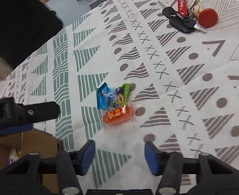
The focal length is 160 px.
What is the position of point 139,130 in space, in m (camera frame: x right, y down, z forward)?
(0.030, 0.050, 0.249)

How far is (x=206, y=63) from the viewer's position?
0.782 feet

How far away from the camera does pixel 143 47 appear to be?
31.2 cm

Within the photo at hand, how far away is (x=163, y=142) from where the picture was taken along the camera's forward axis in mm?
225

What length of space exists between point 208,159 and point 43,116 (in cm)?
14.3

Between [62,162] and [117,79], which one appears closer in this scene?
[62,162]

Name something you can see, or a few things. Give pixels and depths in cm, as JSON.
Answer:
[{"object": "open cardboard box", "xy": [35, 146], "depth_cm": 23.8}]

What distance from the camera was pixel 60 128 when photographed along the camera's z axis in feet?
1.068

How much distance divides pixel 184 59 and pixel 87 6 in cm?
151.0

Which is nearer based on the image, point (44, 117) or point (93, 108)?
point (44, 117)

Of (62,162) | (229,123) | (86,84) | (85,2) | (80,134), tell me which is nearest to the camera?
(62,162)

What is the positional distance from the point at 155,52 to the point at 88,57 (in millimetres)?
159

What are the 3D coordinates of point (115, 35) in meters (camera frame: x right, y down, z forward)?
(-0.009, -0.141, 0.359)

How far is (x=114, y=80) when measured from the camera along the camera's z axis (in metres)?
0.308

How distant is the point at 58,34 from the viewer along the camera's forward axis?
1.621 feet

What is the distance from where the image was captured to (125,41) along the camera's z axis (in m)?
0.339

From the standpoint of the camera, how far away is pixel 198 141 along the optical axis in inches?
7.94

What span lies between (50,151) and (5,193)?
24.1cm
